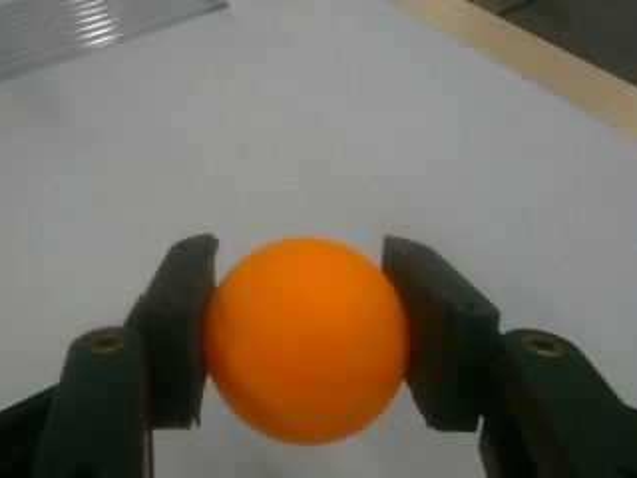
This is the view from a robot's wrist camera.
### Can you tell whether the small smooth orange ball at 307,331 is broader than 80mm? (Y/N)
N

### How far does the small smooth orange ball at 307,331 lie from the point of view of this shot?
73mm

